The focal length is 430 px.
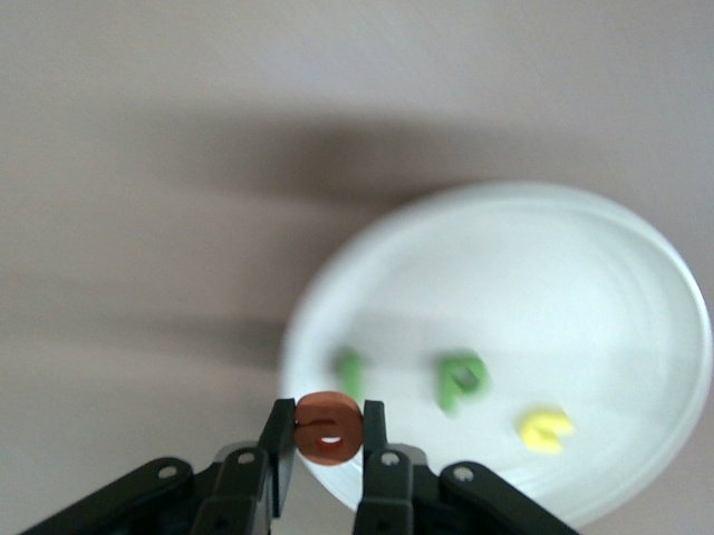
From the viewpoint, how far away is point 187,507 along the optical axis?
0.106 metres

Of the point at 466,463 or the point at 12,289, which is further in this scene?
the point at 12,289

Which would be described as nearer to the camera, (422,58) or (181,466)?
(181,466)

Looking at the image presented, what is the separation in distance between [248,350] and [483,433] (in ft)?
0.446

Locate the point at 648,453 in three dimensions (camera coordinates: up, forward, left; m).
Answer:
(-0.095, 0.221, -0.149)

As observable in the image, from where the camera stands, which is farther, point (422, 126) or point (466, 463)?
point (422, 126)

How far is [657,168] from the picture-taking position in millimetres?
190

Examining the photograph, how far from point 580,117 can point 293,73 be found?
123 millimetres

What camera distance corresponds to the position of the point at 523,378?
0.738 feet

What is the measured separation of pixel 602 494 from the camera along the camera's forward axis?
0.757 ft

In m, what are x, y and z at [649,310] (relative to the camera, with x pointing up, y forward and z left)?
(-0.020, 0.203, -0.137)

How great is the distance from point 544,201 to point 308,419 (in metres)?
0.125

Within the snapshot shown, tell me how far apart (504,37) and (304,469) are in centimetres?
24.6

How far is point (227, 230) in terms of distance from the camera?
0.203m

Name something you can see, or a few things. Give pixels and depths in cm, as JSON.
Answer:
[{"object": "beige plate", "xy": [624, 334], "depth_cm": 21.3}]

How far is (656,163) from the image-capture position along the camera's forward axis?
18.9cm

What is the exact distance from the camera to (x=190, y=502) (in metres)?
0.107

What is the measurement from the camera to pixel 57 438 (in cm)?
25.0
